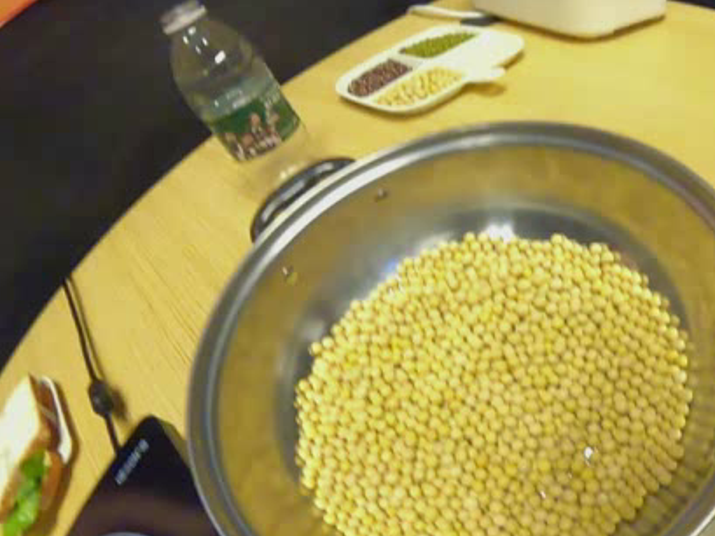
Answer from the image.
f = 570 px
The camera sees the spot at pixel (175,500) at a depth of twenty-two centimetres.
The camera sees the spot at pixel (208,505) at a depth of nineteen centimetres.
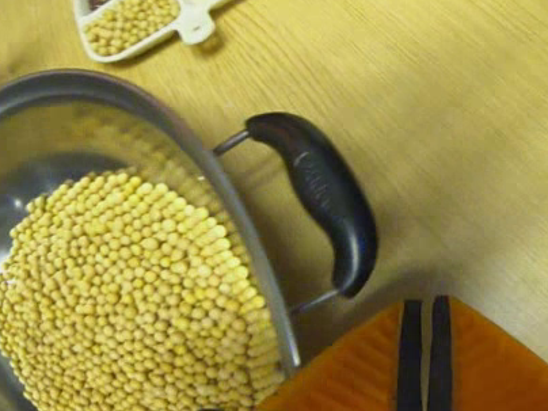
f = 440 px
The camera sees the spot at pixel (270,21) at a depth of twenty-seven centimetres.
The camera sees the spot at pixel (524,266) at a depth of nineteen centimetres.
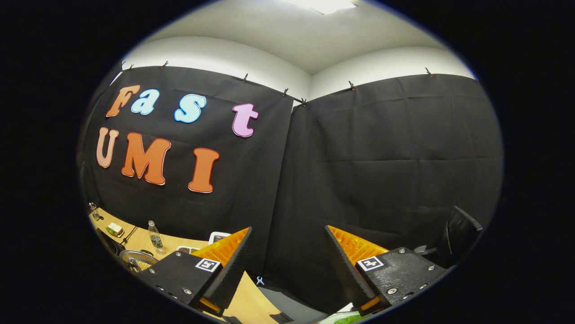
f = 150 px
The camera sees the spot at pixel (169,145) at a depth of fifty-eight centimetres.
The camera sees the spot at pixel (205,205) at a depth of seventy-three centimetres.
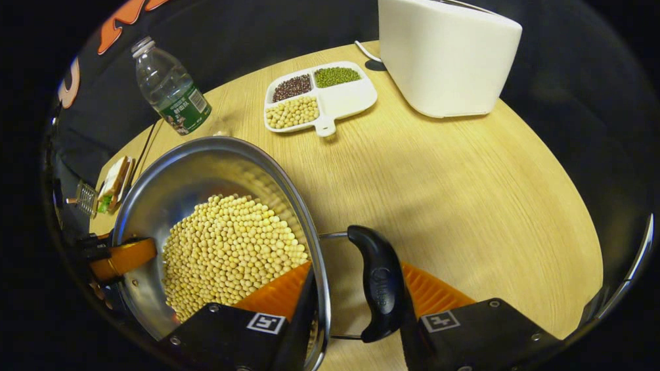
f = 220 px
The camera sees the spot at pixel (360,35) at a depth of forty-one centimetres.
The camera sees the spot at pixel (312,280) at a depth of eleven centimetres.
